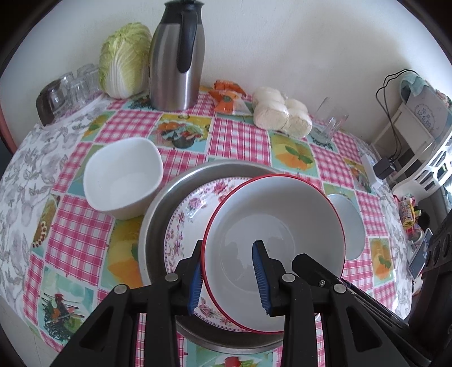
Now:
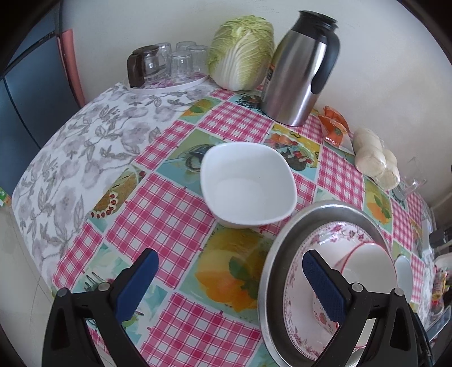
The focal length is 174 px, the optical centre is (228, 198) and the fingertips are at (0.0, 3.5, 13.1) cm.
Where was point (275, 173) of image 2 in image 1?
[146, 158]
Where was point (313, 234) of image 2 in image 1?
[186, 199]
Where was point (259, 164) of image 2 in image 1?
[135, 156]
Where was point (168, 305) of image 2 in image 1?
[97, 302]
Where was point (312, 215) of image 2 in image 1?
[185, 182]
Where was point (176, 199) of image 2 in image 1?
[83, 210]
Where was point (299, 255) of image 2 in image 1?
[177, 222]
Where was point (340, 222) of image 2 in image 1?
[220, 179]
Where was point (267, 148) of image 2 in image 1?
[139, 138]
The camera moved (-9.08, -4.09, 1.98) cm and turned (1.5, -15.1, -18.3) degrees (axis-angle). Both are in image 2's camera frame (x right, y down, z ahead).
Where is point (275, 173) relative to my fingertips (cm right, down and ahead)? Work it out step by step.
Match in image 1: (146, 158)
Lens distortion: too large to triangulate
Depth ≈ 22.3 cm
Right of the camera ≈ 6.2 cm
Down from the camera ≈ -3.4 cm
From the fingertips = (right, down, depth) - fingertips = (6.2, -3.4, 22.3) - (0.0, 3.5, 13.1) = (6.2, -6.9, 9.2) cm
Is that point where the fingertips would close? no
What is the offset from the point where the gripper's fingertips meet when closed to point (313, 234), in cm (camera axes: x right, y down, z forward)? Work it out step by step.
Match in image 1: (186, 199)
Lens distortion: too large to triangulate
Depth ≈ 17.8 cm
Right of the camera ≈ 9.6 cm
Down from the camera ≈ 4.0 cm
From the fingertips = (right, down, depth) - fingertips = (9.6, 4.0, 17.8) - (0.0, 3.5, 13.1) = (9.6, 0.5, 4.7) cm
Is that point where the fingertips would close? no
